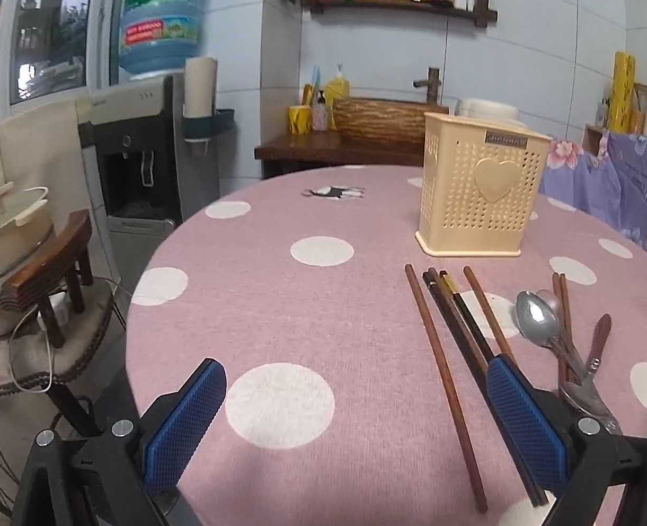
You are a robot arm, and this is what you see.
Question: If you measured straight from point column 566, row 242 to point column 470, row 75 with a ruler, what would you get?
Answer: 101 centimetres

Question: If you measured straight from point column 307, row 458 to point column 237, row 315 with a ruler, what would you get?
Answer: 14 centimetres

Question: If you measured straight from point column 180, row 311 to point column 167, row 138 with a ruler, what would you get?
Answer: 68 centimetres

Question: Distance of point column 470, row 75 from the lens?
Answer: 106 centimetres

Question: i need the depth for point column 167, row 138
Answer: 76 centimetres

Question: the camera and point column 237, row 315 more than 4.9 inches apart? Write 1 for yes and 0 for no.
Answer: 1

